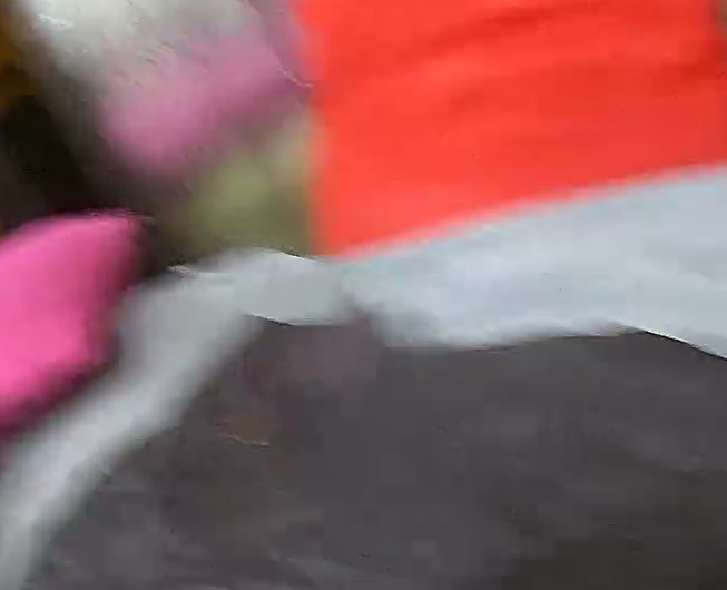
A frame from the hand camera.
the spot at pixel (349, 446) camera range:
30.9 cm
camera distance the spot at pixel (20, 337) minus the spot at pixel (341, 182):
-10.9 cm
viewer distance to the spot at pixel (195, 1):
72.3 cm
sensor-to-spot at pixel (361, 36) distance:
61.7 cm
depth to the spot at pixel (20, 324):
50.9 cm
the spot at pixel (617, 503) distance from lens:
19.6 cm
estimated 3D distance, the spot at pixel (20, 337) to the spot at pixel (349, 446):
32.7 cm
